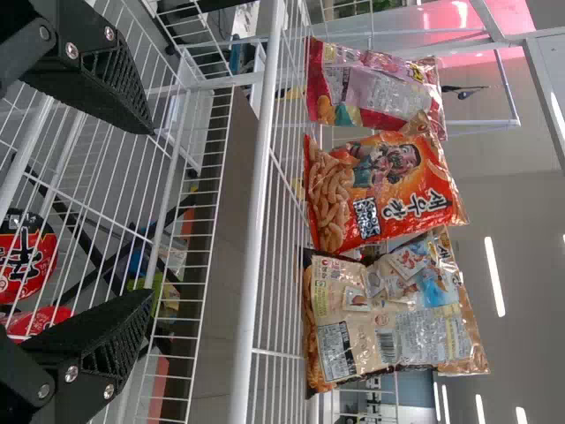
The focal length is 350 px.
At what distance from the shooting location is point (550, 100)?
51.3cm
